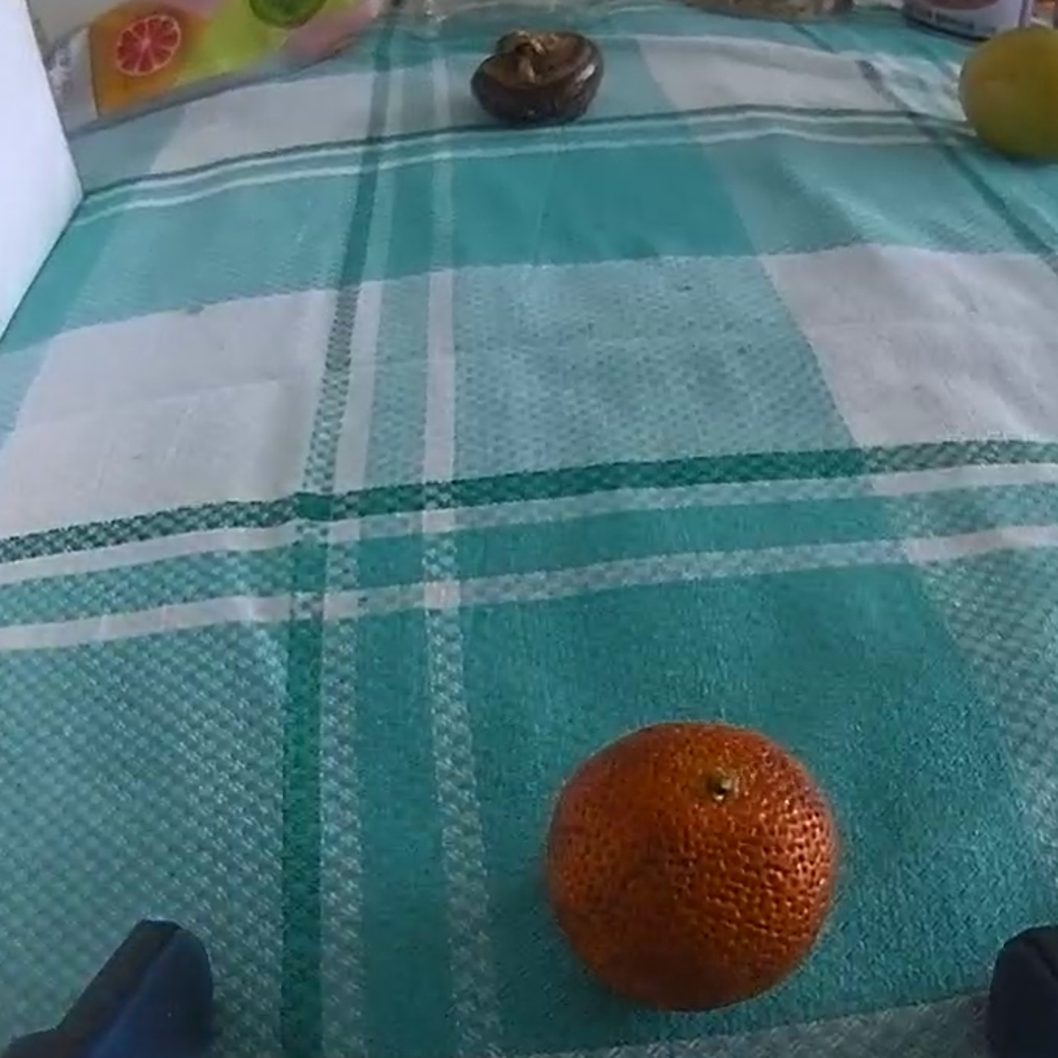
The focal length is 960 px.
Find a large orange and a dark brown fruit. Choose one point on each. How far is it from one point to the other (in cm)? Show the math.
Large orange: pixel (689, 866), depth ≈ 9.4 cm
Dark brown fruit: pixel (538, 76), depth ≈ 25.6 cm
Gap across the image ≈ 20.3 cm
Depth gap = 25.6 - 9.4 = 16.2 cm
Distance = √(gap across the image² + depth gap²) = √(20.3² + 16.2²) = 26.0 cm
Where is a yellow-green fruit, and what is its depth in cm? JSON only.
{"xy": [1038, 92], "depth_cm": 23.5}
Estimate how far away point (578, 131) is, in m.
0.26
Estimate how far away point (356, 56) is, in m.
0.32
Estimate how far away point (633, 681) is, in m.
0.14
